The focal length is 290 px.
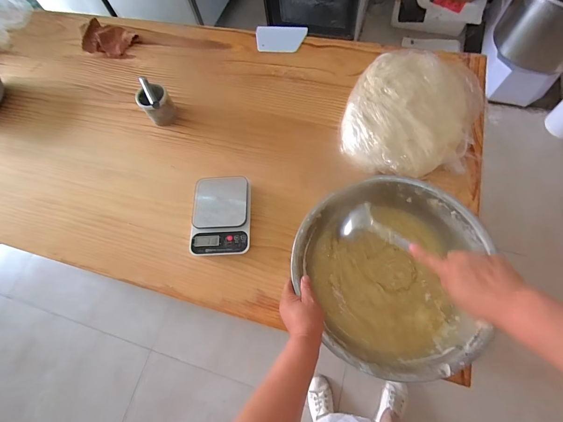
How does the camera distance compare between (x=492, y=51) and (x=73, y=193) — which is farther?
(x=492, y=51)

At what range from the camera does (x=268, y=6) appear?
123.8cm

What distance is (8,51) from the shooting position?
0.834 meters

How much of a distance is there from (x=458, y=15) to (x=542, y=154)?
705 millimetres

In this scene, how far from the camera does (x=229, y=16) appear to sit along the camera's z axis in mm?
1716

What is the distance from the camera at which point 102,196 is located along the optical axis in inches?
25.99

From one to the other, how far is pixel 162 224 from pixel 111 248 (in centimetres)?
11.4

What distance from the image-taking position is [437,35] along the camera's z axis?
4.715ft

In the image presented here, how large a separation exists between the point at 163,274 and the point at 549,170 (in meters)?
1.502

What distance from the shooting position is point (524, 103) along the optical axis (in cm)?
126.4

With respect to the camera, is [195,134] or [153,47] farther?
[153,47]

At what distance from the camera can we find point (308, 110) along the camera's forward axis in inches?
28.29

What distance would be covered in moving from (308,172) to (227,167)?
7.56 inches

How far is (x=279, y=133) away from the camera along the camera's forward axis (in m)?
0.706

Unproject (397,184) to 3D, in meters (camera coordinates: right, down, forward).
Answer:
(0.218, -0.050, 0.541)

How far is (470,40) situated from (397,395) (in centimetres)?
159.7

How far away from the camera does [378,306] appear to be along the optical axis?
0.521m

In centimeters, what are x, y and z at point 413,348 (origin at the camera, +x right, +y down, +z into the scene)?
(22.5, 23.4, 49.1)

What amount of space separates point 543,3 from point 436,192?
0.954 meters

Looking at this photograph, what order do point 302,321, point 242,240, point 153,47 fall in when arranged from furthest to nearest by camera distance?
1. point 153,47
2. point 242,240
3. point 302,321

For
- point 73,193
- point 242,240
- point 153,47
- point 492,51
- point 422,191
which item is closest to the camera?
point 422,191

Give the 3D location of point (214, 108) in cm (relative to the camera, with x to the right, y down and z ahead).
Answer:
(-17.1, -26.4, 74.0)
